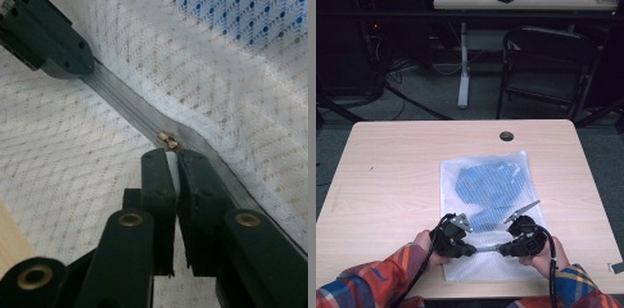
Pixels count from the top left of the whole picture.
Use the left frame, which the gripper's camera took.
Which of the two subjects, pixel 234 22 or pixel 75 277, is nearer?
pixel 75 277

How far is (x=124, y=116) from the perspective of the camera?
0.13m

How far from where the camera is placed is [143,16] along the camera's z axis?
13.7cm

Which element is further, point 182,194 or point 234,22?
point 234,22

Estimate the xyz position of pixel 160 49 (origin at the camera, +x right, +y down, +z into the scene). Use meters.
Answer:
(0.003, -0.048, 0.134)

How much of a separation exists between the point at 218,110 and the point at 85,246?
0.261 feet

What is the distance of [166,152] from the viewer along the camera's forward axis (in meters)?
0.10

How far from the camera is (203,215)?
0.240 ft

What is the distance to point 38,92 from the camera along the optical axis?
152 mm

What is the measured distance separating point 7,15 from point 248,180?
11.2 centimetres

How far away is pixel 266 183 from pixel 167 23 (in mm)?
85

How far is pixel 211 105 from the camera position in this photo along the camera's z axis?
130mm

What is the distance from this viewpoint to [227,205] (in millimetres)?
74

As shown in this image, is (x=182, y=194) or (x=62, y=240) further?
(x=62, y=240)

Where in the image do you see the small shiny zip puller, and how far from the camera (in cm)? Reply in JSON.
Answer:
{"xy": [170, 140], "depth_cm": 11.8}

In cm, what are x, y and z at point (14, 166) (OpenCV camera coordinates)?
(-7.1, 0.6, 14.7)

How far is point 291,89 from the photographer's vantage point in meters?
0.12
